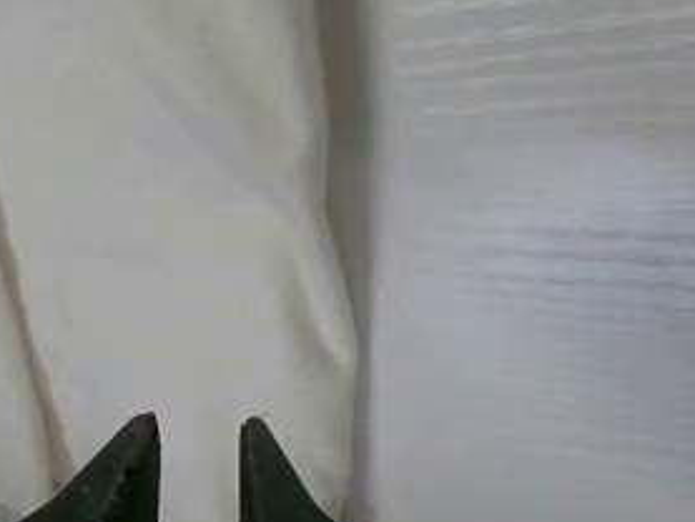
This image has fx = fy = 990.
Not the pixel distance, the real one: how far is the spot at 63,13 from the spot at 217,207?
The 3D distance between the spot at 63,13 and the spot at 217,207 comes to 58 millimetres.
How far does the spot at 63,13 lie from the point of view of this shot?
The spot at 63,13 lies at roughly 226 millimetres from the camera.
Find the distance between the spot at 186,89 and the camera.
The distance from the camera to the spot at 186,89 comes out to 216 millimetres.
